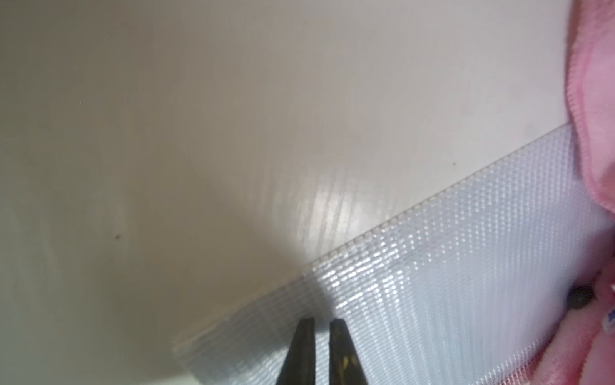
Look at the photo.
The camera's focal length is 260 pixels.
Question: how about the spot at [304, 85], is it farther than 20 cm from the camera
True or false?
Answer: false

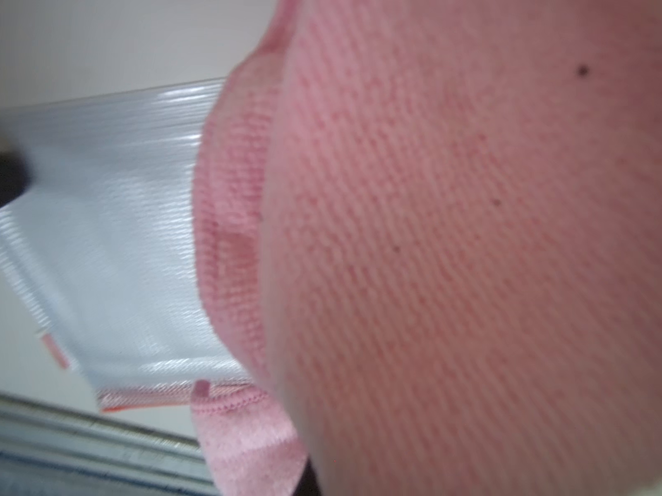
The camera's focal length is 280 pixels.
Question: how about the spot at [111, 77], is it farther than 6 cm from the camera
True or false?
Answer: true

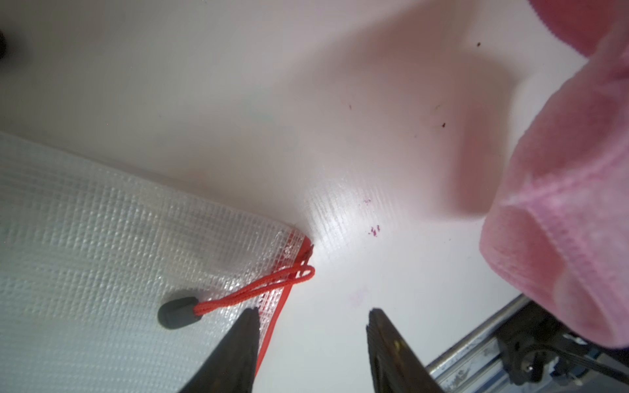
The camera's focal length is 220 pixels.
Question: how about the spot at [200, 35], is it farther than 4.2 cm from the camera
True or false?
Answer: true

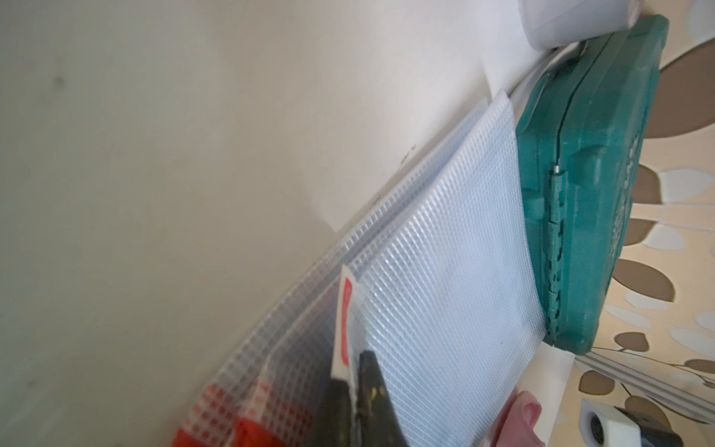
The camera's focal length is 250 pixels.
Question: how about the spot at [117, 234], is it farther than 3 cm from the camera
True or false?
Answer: true

